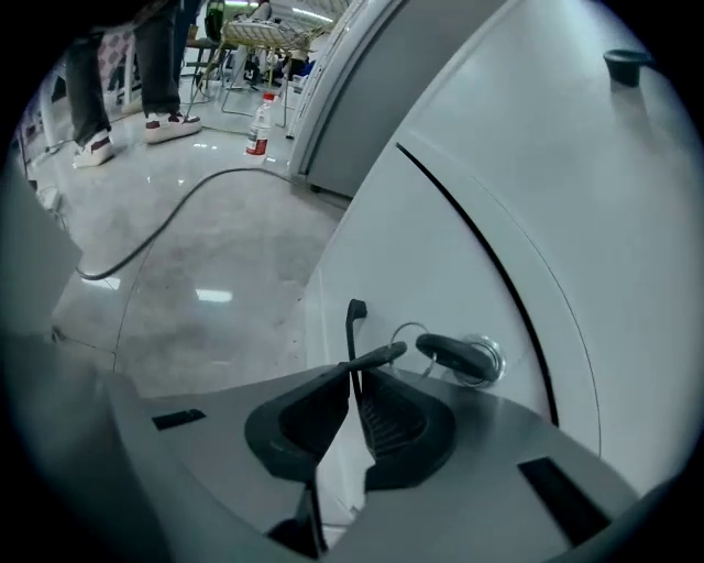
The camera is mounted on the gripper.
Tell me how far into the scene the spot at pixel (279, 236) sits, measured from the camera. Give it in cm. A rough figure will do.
34
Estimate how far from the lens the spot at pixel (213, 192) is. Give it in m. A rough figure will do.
0.31
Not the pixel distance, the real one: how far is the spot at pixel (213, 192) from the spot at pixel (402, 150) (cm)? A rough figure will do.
46
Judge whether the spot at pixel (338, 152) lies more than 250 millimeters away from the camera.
yes
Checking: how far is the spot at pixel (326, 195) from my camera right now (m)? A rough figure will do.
0.52
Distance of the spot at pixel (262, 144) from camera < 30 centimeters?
no
